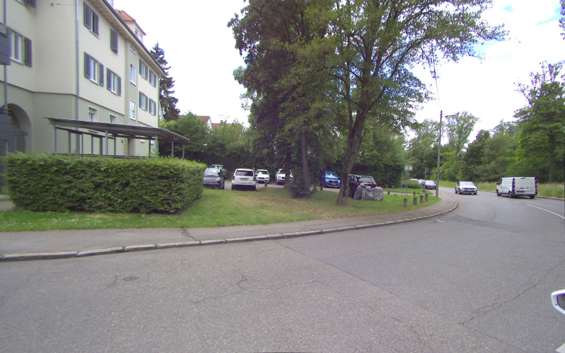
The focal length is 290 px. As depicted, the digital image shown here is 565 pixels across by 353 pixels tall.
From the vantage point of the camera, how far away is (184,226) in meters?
8.02

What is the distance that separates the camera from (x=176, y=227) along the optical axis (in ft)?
25.9

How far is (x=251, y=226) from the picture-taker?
8.62 m

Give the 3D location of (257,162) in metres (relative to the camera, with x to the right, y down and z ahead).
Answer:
(-3.35, -1.89, 35.59)

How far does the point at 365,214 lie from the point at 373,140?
27.6 m

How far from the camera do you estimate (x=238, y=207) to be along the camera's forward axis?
1165 centimetres

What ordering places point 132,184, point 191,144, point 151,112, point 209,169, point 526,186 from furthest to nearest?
point 191,144, point 151,112, point 526,186, point 209,169, point 132,184

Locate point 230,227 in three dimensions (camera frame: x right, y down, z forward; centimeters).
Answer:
(-156, 134, 831)

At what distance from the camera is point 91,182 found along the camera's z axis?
29.1ft

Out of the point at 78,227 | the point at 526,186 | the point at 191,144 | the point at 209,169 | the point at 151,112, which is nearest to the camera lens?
the point at 78,227

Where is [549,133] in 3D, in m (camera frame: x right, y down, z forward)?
(34.52, -5.69, 37.78)

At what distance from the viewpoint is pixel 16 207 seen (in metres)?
8.92

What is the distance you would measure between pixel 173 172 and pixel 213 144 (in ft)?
84.4

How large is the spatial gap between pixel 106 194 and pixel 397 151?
110 feet

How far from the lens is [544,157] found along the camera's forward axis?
1617 inches

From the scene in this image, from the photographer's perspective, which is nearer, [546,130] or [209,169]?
[209,169]

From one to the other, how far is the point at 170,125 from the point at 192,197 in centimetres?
2460

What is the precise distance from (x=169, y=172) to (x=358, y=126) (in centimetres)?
953

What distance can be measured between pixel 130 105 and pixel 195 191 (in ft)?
52.7

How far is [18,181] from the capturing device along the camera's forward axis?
8472mm

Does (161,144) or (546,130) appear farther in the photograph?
(546,130)

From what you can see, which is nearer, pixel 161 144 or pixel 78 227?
pixel 78 227

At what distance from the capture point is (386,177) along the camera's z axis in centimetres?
3559
